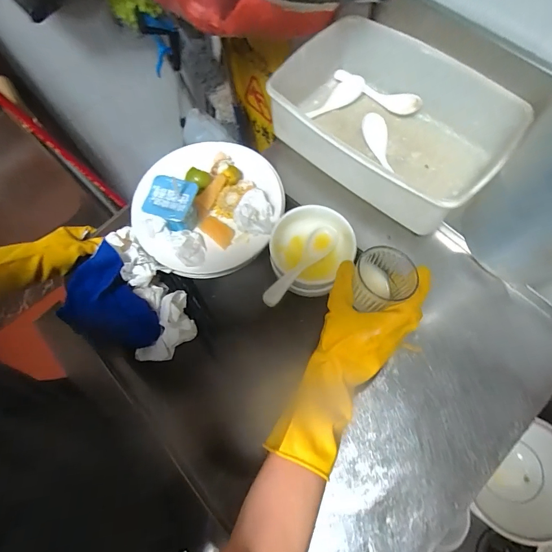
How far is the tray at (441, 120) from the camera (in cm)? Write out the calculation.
Edge pixels: (292, 53), (487, 182)
True size parallel to the image plane ≈ 37.0 cm
Apparent size = √((487 - 292)² + (182 - 53)²) = 234 px
Focal length ≈ 340 px
Distance from the camera = focal length × true size / apparent size = 340 × 37.0 / 234 = 53.8 cm
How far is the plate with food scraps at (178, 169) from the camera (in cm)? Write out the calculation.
Edge pixels: (130, 207), (285, 207)
True size parallel to the image plane ≈ 23.4 cm
Apparent size = 285 - 130 = 155 px
Distance from the camera = focal length × true size / apparent size = 340 × 23.4 / 155 = 51.3 cm
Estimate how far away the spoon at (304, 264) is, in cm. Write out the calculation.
Edge pixels: (333, 230), (262, 301)
True size parallel to the image plane ≈ 13.1 cm
Apparent size = √((333 - 262)² + (301 - 230)²) = 100 px
Distance from the camera = focal length × true size / apparent size = 340 × 13.1 / 100 = 44.5 cm
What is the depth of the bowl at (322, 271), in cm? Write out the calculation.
Edge pixels: (312, 204), (312, 297)
True size parallel to the image plane ≈ 13.0 cm
Apparent size = 297 - 204 = 93 px
Distance from the camera = focal length × true size / apparent size = 340 × 13.0 / 93 = 47.5 cm
